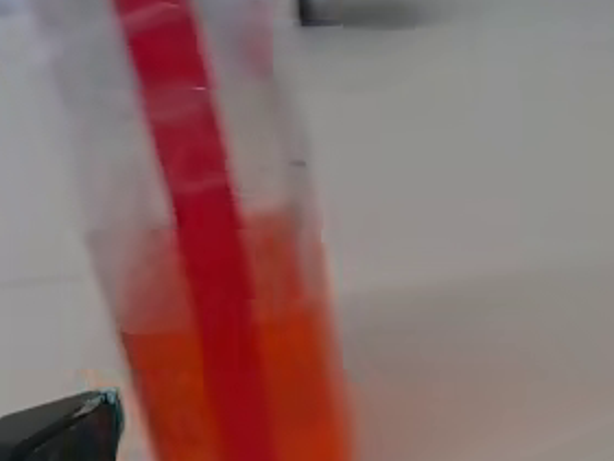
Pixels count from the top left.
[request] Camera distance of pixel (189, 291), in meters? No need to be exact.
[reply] Pixel (189, 291) sits about 0.17 m away.
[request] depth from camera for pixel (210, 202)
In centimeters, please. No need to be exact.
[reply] Around 16 cm.
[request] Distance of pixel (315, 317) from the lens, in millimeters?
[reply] 182 mm.
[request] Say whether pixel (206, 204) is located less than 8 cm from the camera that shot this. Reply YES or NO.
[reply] NO
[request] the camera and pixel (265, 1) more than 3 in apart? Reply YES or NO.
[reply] YES
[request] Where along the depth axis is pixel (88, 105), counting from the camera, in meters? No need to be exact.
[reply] I'd estimate 0.15 m.
